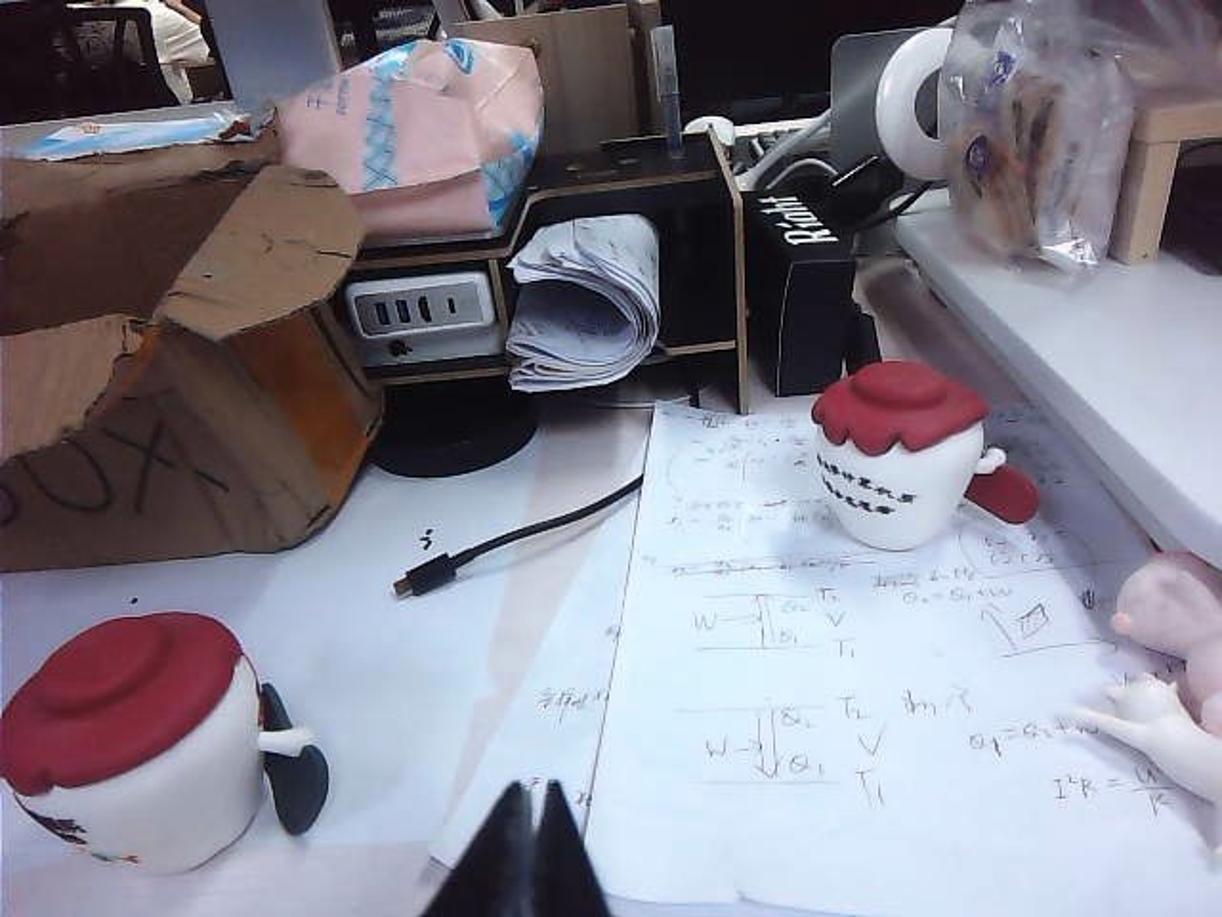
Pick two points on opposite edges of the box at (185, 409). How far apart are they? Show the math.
Physical size ≈ 19.0 cm
Edges: (169, 150), (194, 554)
Size in pixels = sqrt((194 - 169)^2 + (554 - 150)^2) = 405 px
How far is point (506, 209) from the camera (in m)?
0.46
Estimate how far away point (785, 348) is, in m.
0.49
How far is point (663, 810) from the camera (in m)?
0.27
